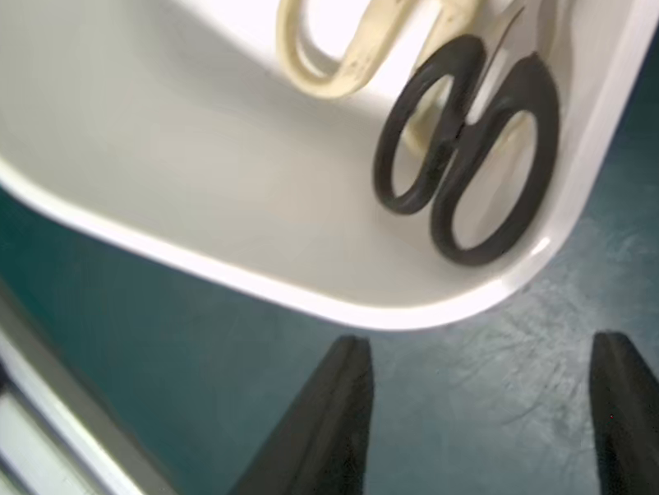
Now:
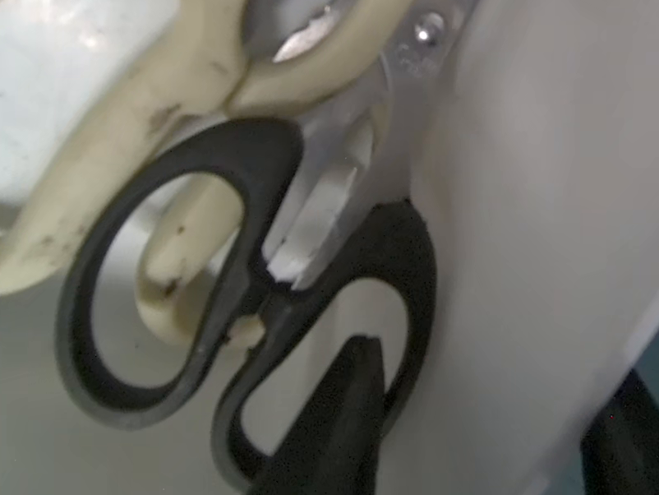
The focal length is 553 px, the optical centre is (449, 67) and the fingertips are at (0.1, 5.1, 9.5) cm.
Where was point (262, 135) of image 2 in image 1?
[463, 45]
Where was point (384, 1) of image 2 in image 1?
out of view
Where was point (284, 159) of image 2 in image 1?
[473, 54]
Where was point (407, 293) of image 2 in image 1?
[539, 118]
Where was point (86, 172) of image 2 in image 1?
[370, 26]
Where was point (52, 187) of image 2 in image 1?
[357, 36]
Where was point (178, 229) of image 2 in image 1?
[426, 92]
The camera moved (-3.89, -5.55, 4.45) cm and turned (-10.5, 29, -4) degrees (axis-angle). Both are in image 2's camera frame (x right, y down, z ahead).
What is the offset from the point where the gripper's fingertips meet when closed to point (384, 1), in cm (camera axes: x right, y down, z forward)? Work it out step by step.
Match in image 1: out of view, so can't triangulate
Depth by eye ≈ 9.4 cm
Right of the camera = (x - centre x) × depth / focal length = (384 - 449) × 9.4 / 553 = -1.1 cm
Down from the camera = (y - centre y) × depth / focal length = (1 - 67) × 9.4 / 553 = -1.1 cm
From the fingertips = (right, down, depth) - fingertips = (-1.1, -1.1, 9.4) - (0.1, 5.1, 9.5) = (-1.2, -6.2, -0.1) cm
Would the fingertips close on that exact spot? no
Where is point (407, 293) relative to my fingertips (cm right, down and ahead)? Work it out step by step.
Match in image 1: (539, 118)
Lens distortion: small
Corrected for the turn = (539, 118) rotated by (10.5, -29, 4) degrees = (249, 10)
Shift in y = 10 - 293 = -283 px
Pixels from centre = 10 - 67 = -57 px
Depth = (focal length × move down - pixels from centre × move ahead) / shift = (553 × (-5.55) - (-57) × 4.45) / (-283) = (-3069.15 - (-253.65)) / (-283) = -2815.5 / (-283) = 9.9 cm
Right of the camera ≈ -0.7 cm
Down from the camera ≈ 3.8 cm
From the fingertips = (right, down, depth) - fingertips = (-0.7, 3.8, 9.9) - (0.1, 5.1, 9.5) = (-0.8, -1.3, 0.4) cm
Would the fingertips close on that exact spot? maybe
